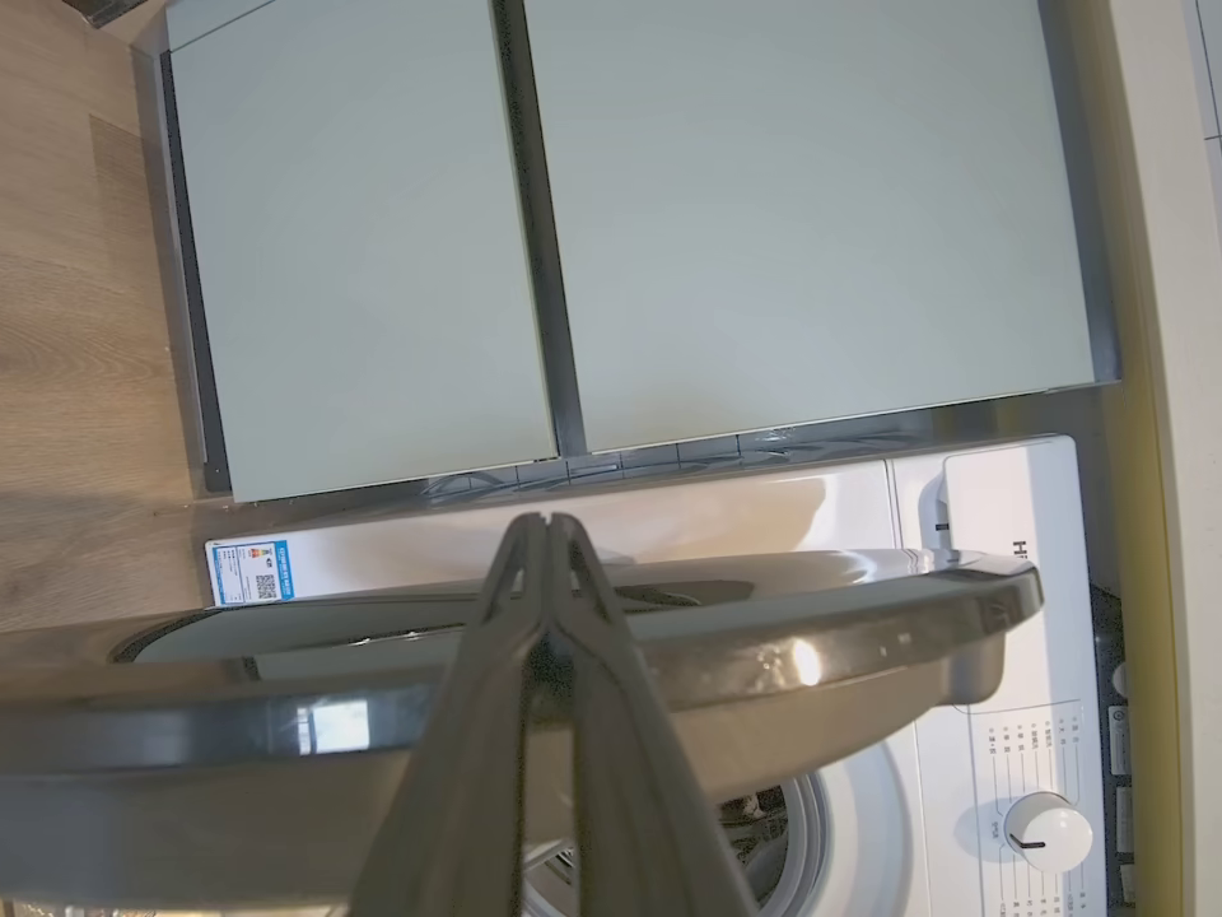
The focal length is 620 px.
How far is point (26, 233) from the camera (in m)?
0.60
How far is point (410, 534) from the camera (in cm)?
57.4
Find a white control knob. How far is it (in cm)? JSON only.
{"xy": [1035, 836], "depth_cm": 39.7}
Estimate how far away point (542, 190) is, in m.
0.52
